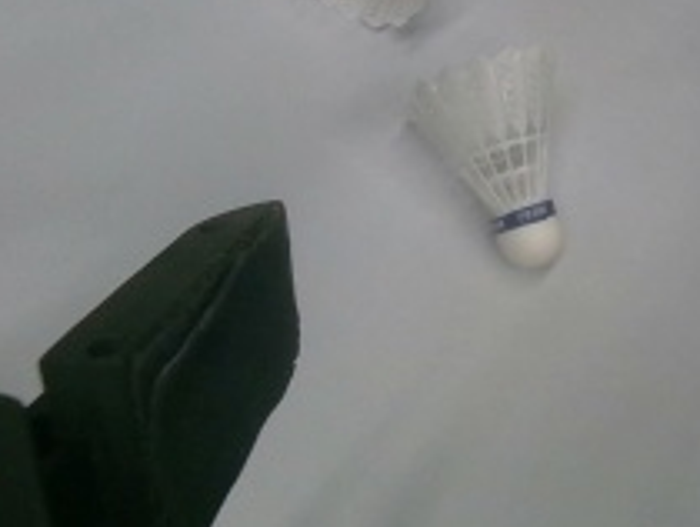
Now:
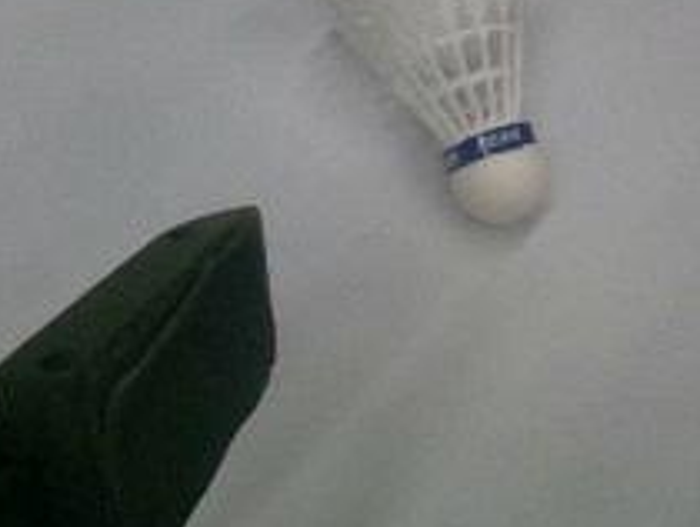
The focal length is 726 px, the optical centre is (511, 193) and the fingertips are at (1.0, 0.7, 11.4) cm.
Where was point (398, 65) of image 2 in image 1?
[464, 160]
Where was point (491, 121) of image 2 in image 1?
[527, 200]
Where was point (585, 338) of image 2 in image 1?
[586, 349]
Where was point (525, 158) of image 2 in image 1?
[548, 226]
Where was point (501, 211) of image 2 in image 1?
[530, 259]
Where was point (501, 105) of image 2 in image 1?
[534, 189]
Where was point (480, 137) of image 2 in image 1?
[519, 212]
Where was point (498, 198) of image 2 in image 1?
[528, 250]
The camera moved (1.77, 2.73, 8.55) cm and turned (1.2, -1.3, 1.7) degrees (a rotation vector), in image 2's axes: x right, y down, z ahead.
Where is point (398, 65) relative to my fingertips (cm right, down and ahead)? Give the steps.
In image 1: (464, 160)
Lens distortion: small
Corrected for the turn = (464, 160) rotated by (-1.2, 1.3, -1.7) degrees = (480, 176)
Disparity in y = 176 - 65 = 111 px
Pixels from centre = 176 - 193 = -17 px
Depth = (focal length · move down - pixels from centre · move ahead) / disparity = (726 · 2.73 - (-17) · 8.55) / 111 = (1981.98 - (-145.35)) / 111 = 2127.33 / 111 = 19.2 cm
Right of the camera = (x - centre x) · depth / focal length = (398 - 511) · 19.2 / 726 = -3.0 cm
Down from the camera = (y - centre y) · depth / focal length = (65 - 193) · 19.2 / 726 = -3.4 cm
Offset = (right, down, depth) - fingertips = (-3.0, -3.4, 19.2) - (1.0, 0.7, 11.4) = (-4.0, -4.1, 7.8) cm
Between the fingers? no
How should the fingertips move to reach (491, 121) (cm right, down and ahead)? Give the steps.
In image 1: (527, 200)
Lens distortion: small
Corrected for the turn = (527, 200) rotated by (-1.2, 1.3, -1.7) degrees = (544, 214)
Disparity in y = 214 - 121 = 93 px
Pixels from centre = 214 - 193 = 21 px
Depth = (focal length · move down - pixels from centre · move ahead) / disparity = (726 · 2.73 - 21 · 8.55) / 93 = (1981.98 - 179.55) / 93 = 1802.43 / 93 = 19.4 cm
Right of the camera = (x - centre x) · depth / focal length = (491 - 511) · 19.4 / 726 = -0.5 cm
Down from the camera = (y - centre y) · depth / focal length = (121 - 193) · 19.4 / 726 = -1.9 cm
Offset = (right, down, depth) - fingertips = (-0.5, -1.9, 19.4) - (1.0, 0.7, 11.4) = (-1.5, -2.6, 8.0) cm
Between the fingers? no
